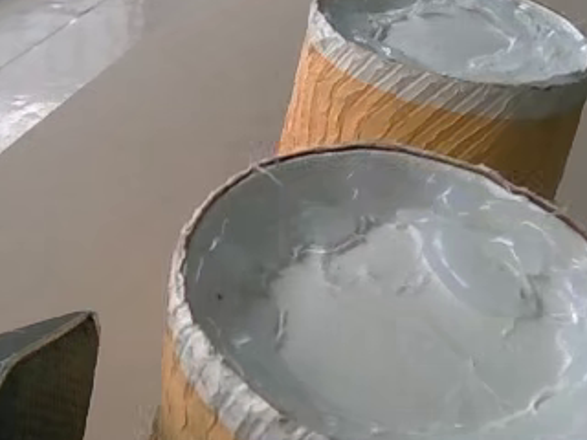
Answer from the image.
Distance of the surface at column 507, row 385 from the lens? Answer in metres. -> 0.070 metres or so.
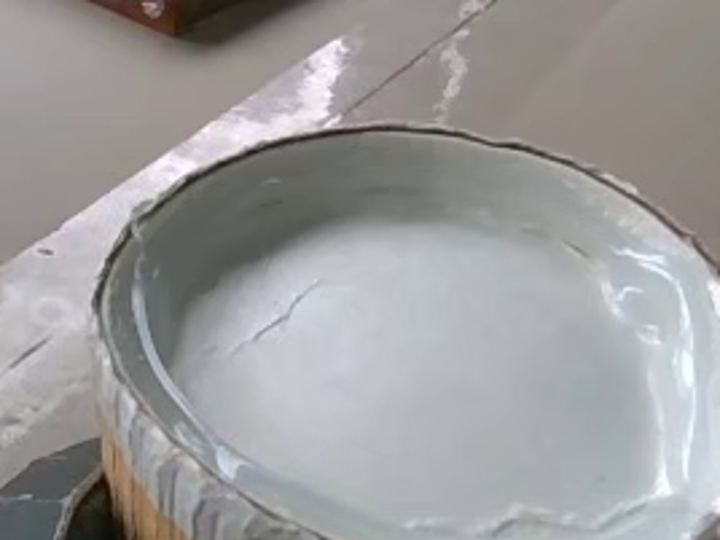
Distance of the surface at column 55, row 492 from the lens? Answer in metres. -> 0.084 metres or so.
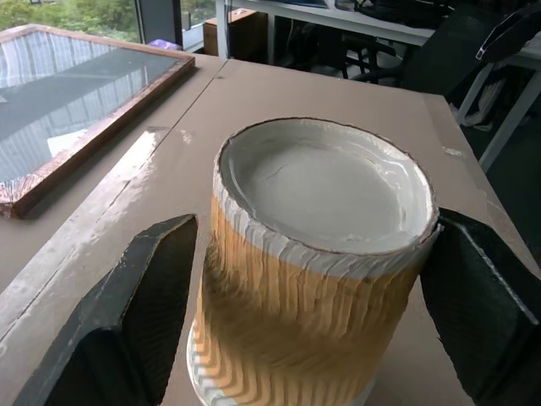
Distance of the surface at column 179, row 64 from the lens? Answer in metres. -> 0.534 metres or so.
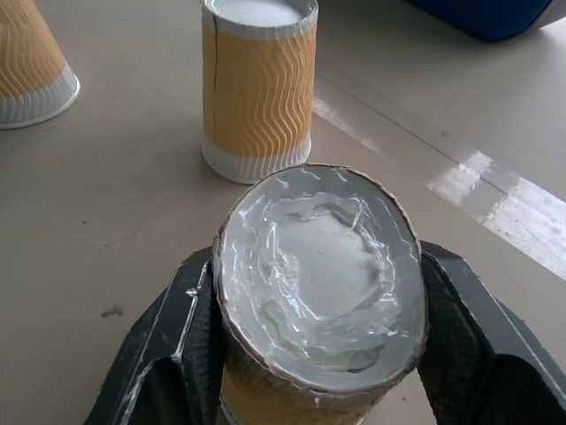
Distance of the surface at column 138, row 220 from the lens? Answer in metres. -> 0.179 metres or so.
